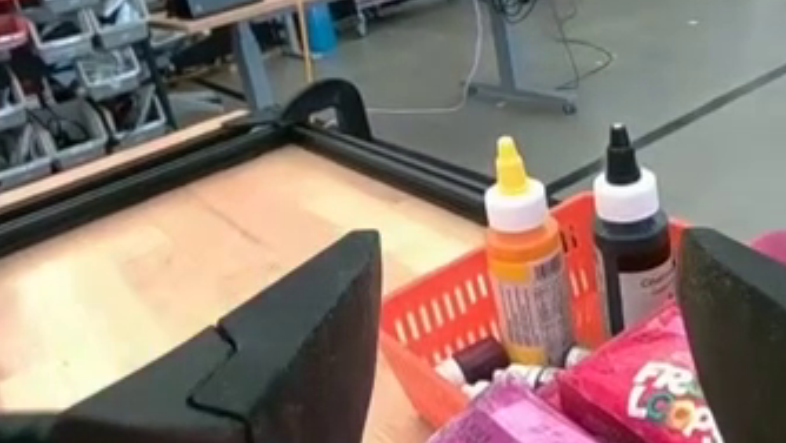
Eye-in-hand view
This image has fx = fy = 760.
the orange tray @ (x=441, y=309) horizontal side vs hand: Left
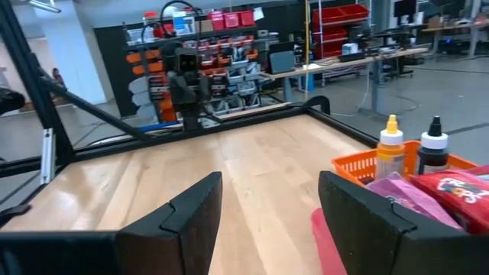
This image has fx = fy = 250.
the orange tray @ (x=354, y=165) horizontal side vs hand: Right
